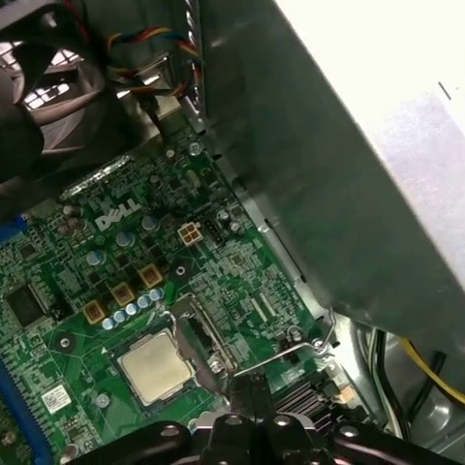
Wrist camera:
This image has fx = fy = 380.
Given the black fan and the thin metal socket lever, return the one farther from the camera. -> The thin metal socket lever.
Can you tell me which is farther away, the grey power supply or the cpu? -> The cpu.
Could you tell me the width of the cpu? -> ~30 mm.
